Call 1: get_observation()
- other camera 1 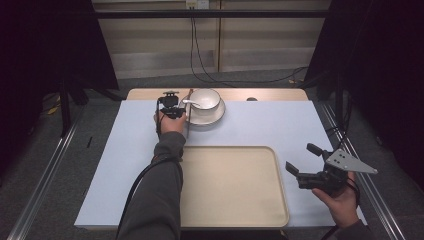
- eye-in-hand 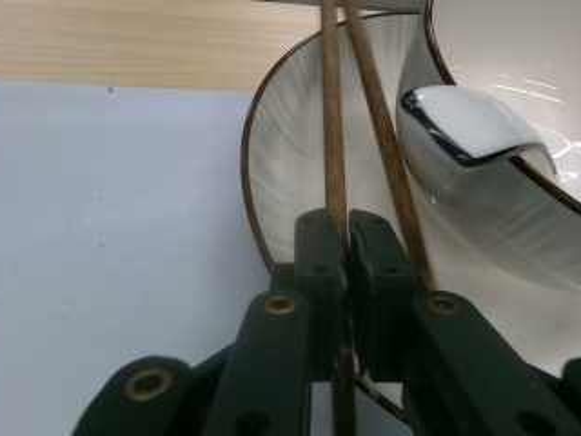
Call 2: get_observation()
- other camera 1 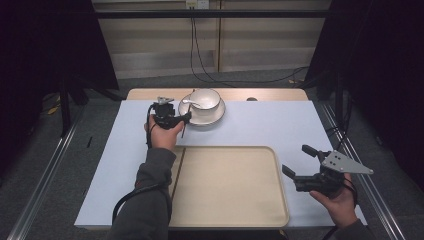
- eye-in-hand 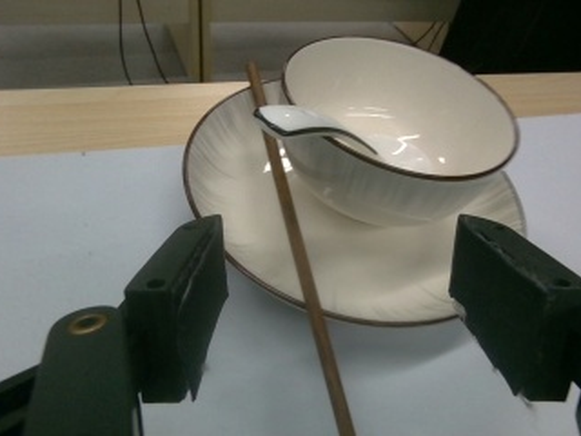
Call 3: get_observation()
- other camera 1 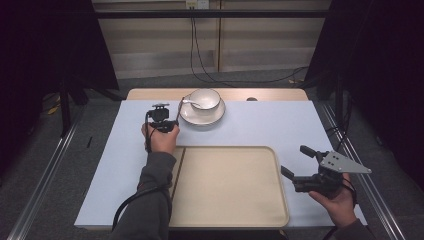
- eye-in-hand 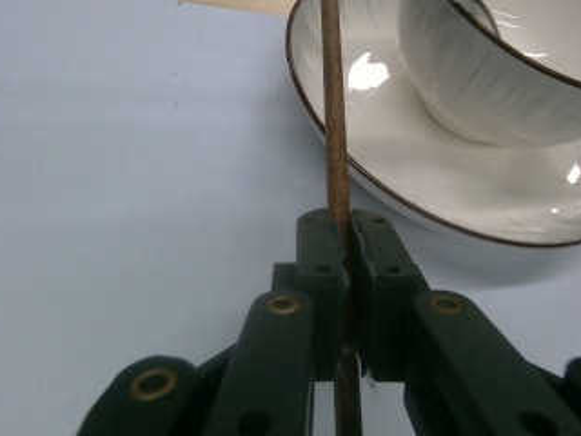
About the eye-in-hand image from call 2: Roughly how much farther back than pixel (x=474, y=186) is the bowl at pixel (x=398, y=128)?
6.6cm
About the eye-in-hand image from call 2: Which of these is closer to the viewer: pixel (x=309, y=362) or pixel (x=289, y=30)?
pixel (x=309, y=362)
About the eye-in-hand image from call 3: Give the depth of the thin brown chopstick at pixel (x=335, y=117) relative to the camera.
12.8cm
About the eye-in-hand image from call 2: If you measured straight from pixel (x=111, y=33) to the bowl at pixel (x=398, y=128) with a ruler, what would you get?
150.4cm
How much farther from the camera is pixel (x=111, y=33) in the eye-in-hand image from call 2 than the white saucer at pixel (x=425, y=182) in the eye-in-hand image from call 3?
123.1cm
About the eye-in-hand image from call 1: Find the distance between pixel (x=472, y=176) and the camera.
9.4cm
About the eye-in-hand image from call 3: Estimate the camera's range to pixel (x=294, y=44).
17.6cm
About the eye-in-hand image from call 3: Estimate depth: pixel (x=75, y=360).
12.6cm
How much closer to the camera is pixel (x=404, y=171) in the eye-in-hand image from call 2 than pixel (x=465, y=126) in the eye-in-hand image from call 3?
2.3cm
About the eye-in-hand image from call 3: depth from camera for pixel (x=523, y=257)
18.3cm
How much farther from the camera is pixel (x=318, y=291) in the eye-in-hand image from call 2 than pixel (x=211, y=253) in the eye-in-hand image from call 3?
3.0cm
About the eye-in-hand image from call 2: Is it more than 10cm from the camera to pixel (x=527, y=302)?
no
